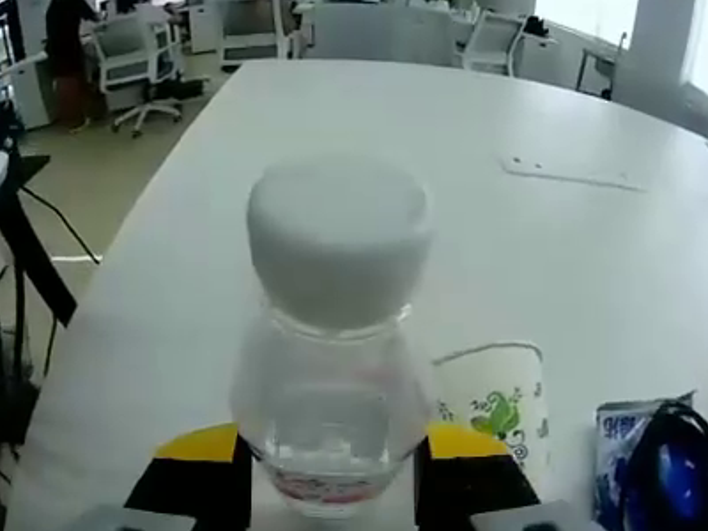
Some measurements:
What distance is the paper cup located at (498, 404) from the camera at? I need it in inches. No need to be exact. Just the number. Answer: 6
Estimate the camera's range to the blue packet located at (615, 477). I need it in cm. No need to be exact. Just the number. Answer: 15
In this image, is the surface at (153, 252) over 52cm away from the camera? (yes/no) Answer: No
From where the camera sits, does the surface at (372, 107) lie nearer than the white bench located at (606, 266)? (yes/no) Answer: No
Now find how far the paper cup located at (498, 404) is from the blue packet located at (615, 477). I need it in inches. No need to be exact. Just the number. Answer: 4
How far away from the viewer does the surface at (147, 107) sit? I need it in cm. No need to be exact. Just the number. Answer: 251
